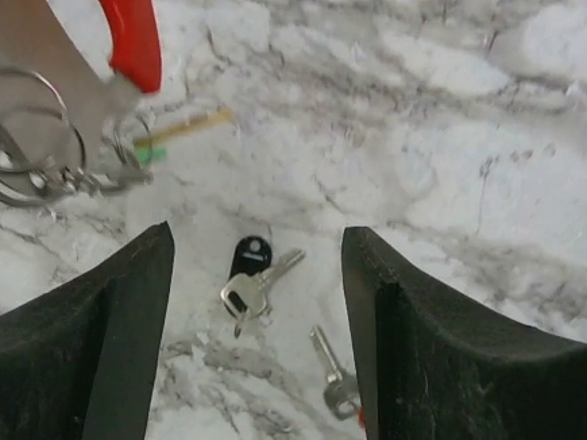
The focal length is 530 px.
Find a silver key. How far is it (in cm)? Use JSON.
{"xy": [243, 296], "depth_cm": 30.6}
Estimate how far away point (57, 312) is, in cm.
8.5
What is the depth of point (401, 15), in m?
0.311
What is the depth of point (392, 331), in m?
0.089
